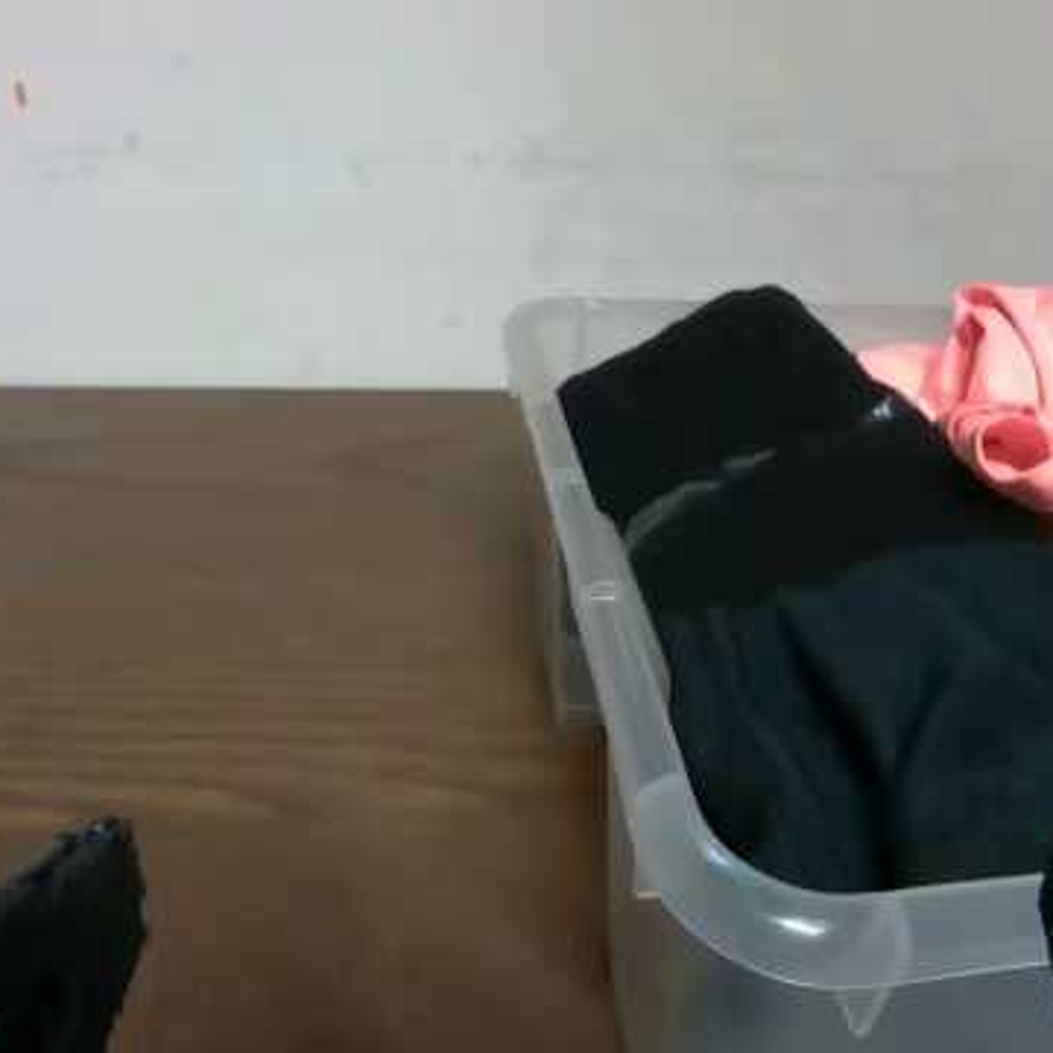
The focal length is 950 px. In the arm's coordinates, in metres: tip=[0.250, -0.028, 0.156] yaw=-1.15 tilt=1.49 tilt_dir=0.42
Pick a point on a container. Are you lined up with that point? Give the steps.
Container: at (612, 706)
Spot straight below the gripper: below the image
Gap right in the image ≈ 0.010 m
Gap up in the image ≈ 0.070 m
Image right, in the arm's axes = (cos(yaw), sin(yaw)) = (cos(-1.15), sin(-1.15)) = (0.408, -0.913)
Image up, in the arm's axes = (-sin(yaw), cos(yaw)) = (0.913, 0.408)
Move = gap right × image right + gap up × image up = 0.010 × (0.408, -0.913) + 0.070 × (0.913, 0.408) = (0.068, 0.019) m
Goal = tip + move = (0.250, -0.028) + (0.068, 0.019) = (0.318, -0.009) m
Distance to move = √(0.068² + 0.019²) = 0.071 m
Lined up (within 0.02 m)? 0.071 ≥ 0.02, so no
